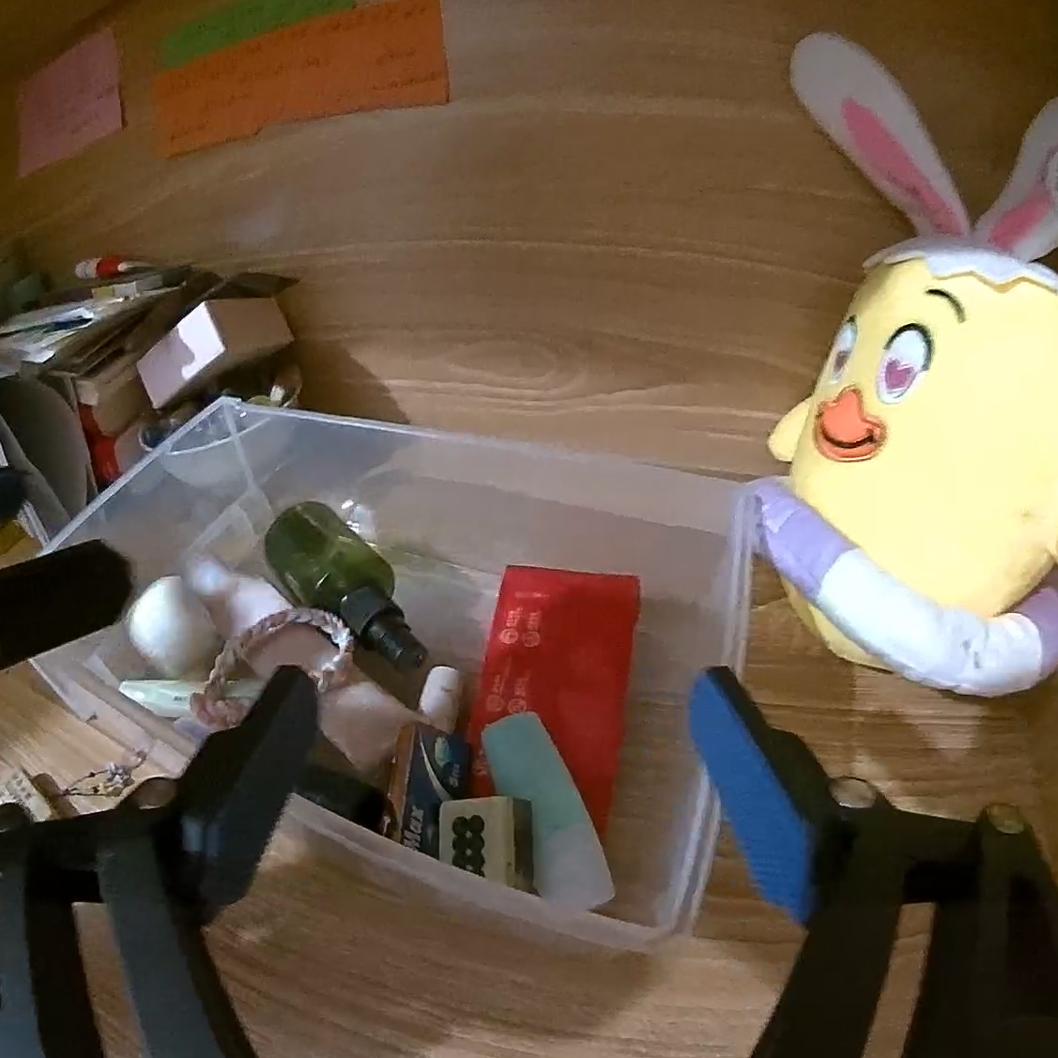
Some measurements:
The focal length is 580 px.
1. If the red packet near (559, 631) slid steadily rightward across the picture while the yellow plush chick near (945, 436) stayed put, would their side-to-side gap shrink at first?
Yes
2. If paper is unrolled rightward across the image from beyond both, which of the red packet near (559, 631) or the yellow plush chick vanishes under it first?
The red packet
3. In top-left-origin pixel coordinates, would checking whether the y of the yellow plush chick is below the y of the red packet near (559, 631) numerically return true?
Yes
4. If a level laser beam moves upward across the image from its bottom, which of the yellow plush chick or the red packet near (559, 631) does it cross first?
The red packet
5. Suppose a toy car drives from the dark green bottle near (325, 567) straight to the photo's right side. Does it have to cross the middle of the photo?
Yes
